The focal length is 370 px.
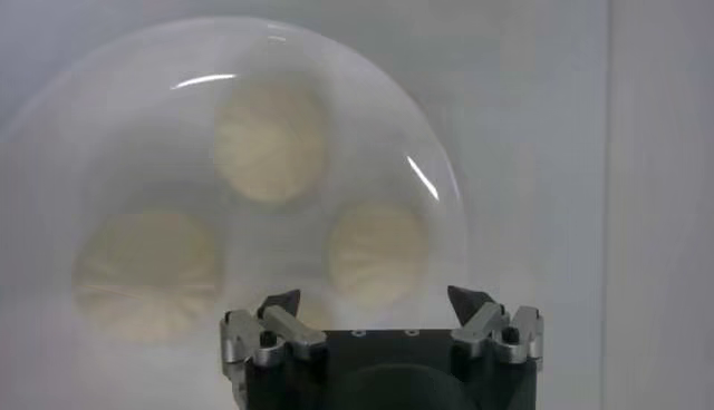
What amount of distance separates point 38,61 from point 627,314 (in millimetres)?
573

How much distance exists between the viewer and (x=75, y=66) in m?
0.206

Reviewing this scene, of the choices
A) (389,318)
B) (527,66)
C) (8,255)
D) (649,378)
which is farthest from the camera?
(649,378)

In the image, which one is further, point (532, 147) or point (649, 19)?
point (649, 19)

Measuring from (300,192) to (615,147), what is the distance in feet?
1.193

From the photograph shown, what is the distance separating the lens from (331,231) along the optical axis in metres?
0.280

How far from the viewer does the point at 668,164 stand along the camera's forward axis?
0.445m

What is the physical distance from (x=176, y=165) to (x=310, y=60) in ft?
0.384

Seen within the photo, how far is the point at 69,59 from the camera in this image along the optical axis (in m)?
0.223

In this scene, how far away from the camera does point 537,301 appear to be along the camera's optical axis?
365 millimetres

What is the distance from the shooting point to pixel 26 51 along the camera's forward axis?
0.708ft

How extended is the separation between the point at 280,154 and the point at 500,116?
0.216 meters

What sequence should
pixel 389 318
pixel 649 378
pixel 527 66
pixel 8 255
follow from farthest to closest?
pixel 649 378
pixel 527 66
pixel 389 318
pixel 8 255

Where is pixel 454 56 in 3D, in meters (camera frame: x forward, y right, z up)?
(0.332, 0.086, 0.141)

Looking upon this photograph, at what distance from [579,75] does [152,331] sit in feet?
1.511

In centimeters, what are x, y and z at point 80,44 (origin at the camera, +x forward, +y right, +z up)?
(22.6, -17.3, 10.4)

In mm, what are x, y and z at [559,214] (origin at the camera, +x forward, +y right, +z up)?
(379, 207, -3)

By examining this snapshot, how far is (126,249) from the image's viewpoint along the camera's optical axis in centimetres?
22.6

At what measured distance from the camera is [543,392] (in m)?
0.367

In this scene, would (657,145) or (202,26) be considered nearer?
(202,26)

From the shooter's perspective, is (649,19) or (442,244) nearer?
(442,244)

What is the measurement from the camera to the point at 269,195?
262mm

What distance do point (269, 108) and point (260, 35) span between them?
0.048 m
